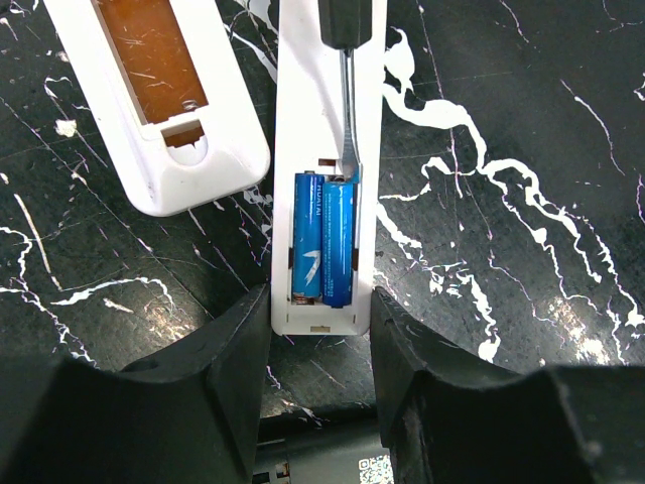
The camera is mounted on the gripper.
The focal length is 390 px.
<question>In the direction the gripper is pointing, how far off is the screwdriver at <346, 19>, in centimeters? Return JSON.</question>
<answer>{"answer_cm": 2.2}</answer>
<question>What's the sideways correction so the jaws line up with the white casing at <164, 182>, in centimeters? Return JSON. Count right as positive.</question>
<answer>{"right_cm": -4.8}</answer>
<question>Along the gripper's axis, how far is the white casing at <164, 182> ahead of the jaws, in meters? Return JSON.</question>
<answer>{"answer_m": 0.013}</answer>
